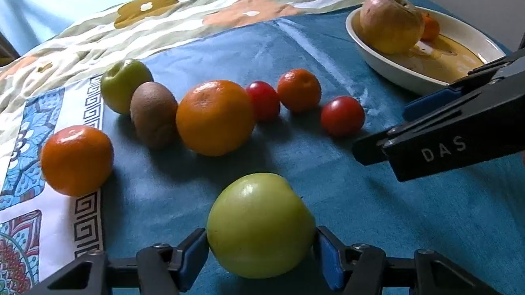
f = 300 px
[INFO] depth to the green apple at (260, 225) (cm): 12.6
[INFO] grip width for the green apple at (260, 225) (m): 0.049
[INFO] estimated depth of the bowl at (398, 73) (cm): 23.2
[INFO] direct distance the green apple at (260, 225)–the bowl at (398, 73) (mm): 193
